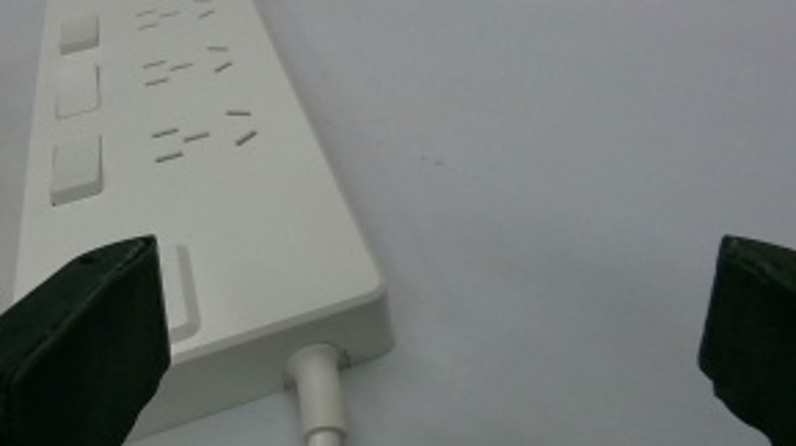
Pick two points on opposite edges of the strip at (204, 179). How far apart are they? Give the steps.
True size: about 8.4 cm
Edges: (20, 244), (316, 140)
Size in the image = sqrt((316 - 20)^2 + (244 - 140)^2) = 314 px
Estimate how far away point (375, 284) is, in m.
0.140
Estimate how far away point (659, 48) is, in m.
0.246
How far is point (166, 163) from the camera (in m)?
0.175
